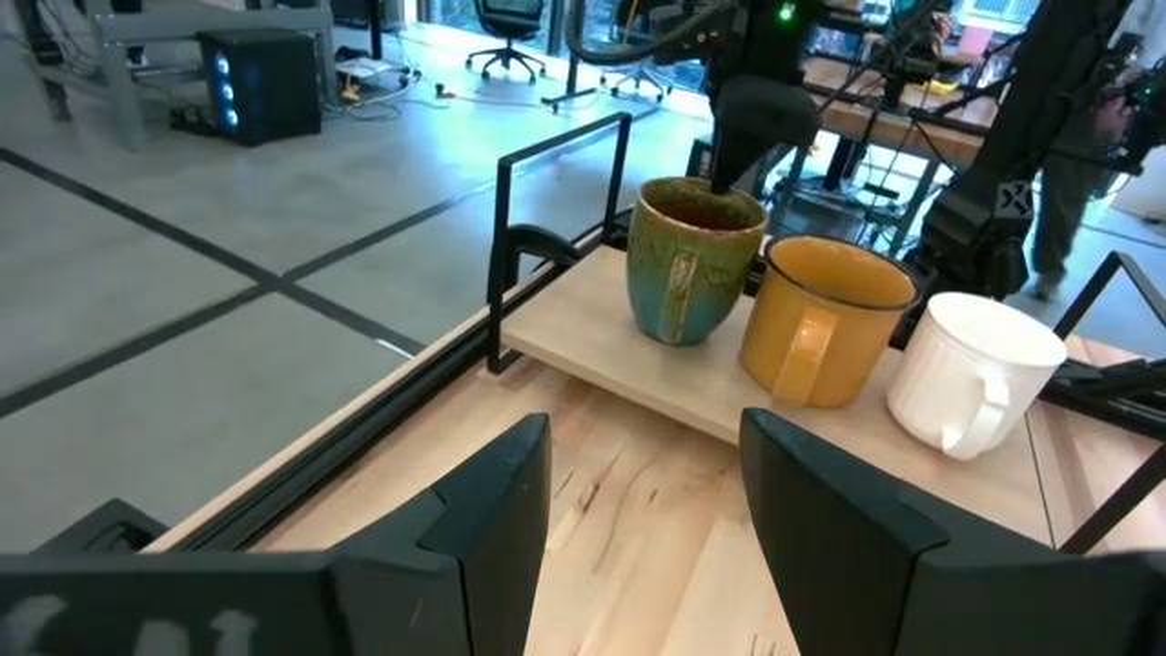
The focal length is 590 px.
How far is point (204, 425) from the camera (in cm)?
142.8
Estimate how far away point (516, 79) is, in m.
4.636
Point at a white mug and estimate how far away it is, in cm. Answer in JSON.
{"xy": [986, 356], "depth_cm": 36.4}
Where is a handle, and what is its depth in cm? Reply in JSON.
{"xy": [815, 327], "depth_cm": 38.6}
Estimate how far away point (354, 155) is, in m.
2.927
